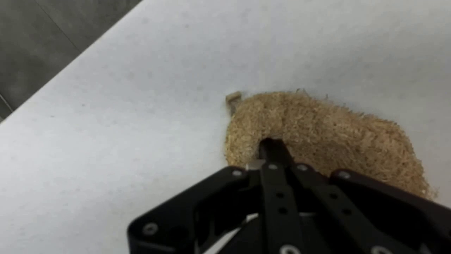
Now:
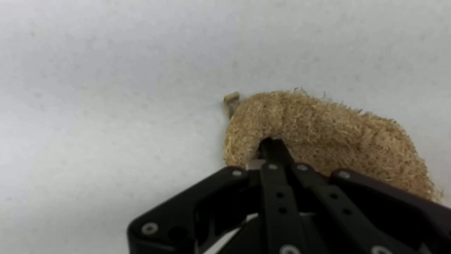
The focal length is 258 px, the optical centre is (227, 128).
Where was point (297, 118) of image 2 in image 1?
moved
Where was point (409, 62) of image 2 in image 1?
out of view
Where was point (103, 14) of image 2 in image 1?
out of view
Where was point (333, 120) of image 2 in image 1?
moved
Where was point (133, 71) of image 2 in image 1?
[292, 31]
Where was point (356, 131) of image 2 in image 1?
moved
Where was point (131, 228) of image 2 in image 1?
on the gripper
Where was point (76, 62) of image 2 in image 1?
[234, 41]
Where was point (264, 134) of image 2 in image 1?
moved
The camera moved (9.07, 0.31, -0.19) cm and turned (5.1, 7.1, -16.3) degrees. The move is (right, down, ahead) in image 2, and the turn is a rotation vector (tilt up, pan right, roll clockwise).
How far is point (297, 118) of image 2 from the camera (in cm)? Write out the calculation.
In image 1: it moved, so can't triangulate
Depth ≈ 15.5 cm
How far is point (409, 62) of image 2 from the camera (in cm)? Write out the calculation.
In image 1: out of view, so can't triangulate
Depth ≈ 16.0 cm
